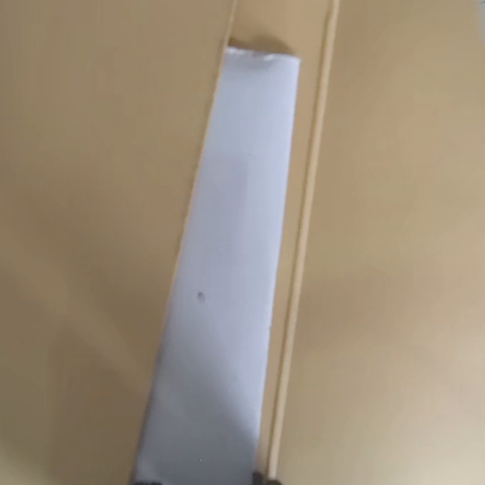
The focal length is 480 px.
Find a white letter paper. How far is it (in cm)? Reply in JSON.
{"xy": [226, 257], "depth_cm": 8.6}
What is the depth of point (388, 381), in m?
0.092
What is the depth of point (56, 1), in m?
0.083
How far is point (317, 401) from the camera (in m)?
0.091
